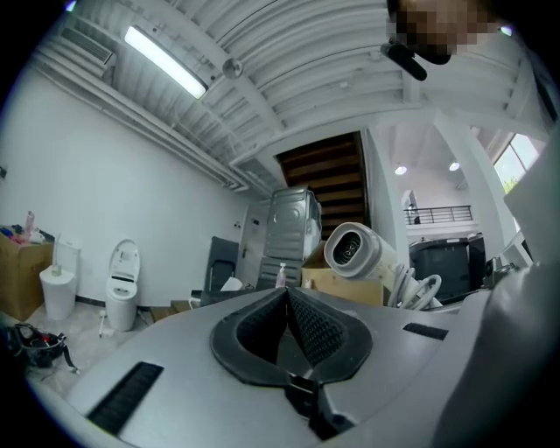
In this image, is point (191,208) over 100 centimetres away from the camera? Yes.
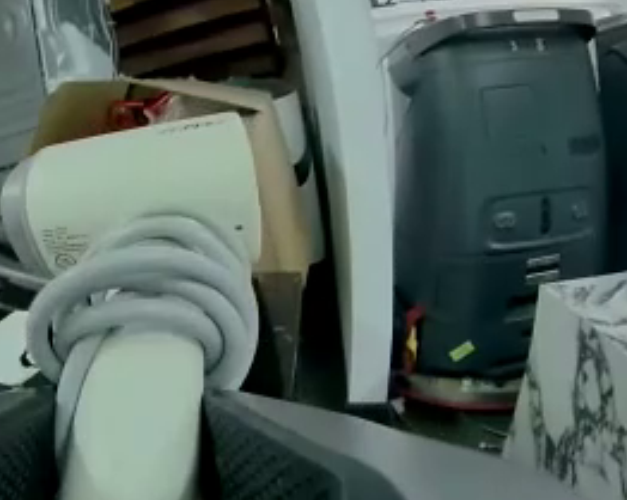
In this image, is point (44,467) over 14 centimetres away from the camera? No.
